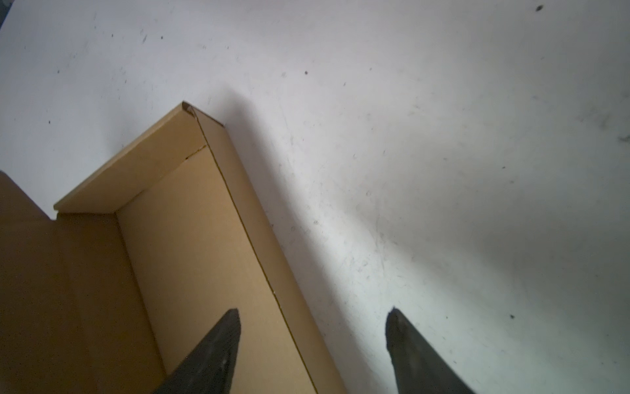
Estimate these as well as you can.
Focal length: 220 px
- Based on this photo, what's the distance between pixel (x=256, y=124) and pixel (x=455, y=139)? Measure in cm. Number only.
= 17.3
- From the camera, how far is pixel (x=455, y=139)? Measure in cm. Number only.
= 17.2
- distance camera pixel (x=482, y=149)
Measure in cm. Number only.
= 16.7
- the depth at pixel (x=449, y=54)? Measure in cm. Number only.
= 17.8
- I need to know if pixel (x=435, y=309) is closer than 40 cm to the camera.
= Yes.
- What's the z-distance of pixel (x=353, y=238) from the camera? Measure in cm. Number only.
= 18.4
